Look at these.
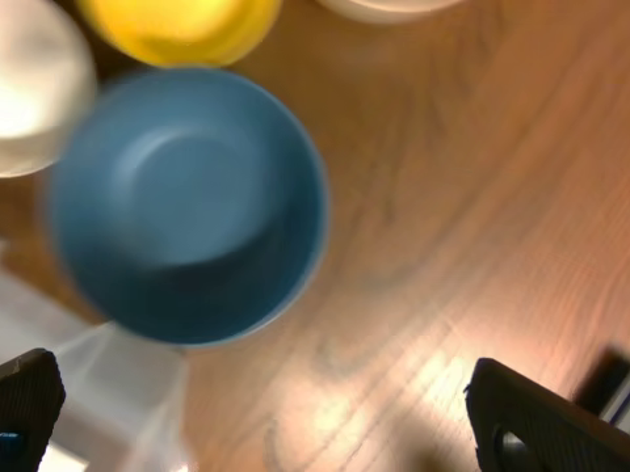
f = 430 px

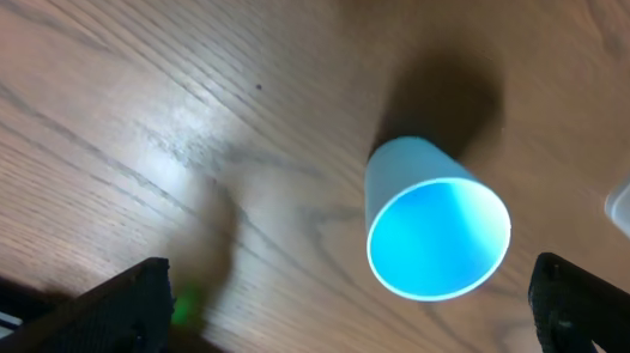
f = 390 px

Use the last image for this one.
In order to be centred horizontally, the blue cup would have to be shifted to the left.
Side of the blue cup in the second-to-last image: left.
